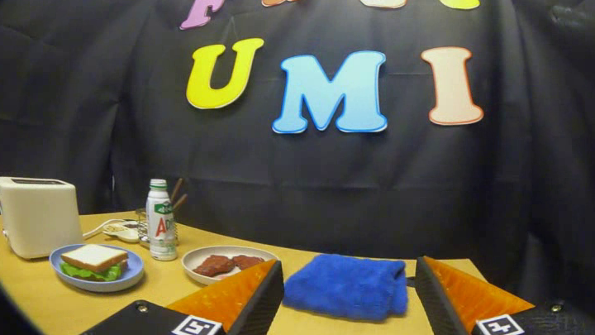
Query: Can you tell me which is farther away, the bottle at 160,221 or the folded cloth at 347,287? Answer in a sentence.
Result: Measured from the camera, the farther of the bottle at 160,221 and the folded cloth at 347,287 is the bottle.
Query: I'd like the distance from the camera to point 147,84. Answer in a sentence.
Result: The distance from the camera to point 147,84 is 42 in.
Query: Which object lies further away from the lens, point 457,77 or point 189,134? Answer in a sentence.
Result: Of point 457,77 and point 189,134, the more distant from the viewpoint is point 189,134.
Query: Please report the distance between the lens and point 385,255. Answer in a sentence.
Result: Point 385,255 sits 28 in from the camera.
